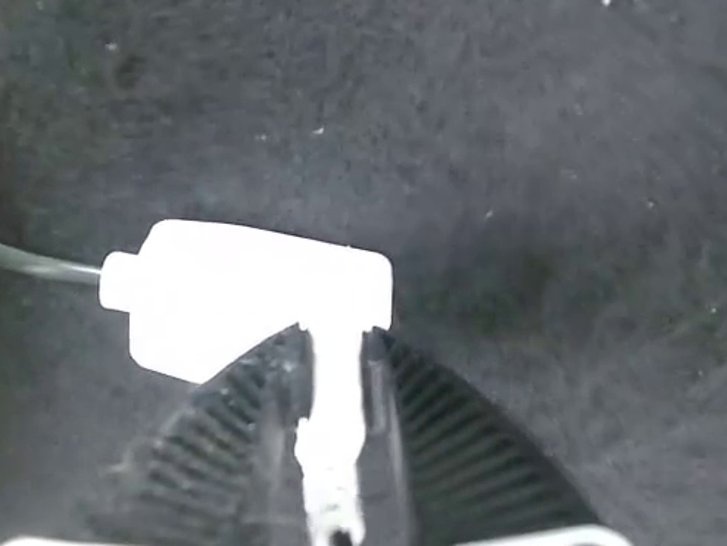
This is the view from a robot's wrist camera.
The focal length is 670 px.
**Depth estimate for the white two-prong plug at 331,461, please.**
Close to 12.7 cm.

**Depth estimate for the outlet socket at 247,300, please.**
Close to 13.4 cm.

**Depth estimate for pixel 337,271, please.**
Close to 13.5 cm.

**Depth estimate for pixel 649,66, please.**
Close to 11.2 cm.

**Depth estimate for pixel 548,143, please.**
Close to 12.0 cm.

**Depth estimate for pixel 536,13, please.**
Close to 10.8 cm.

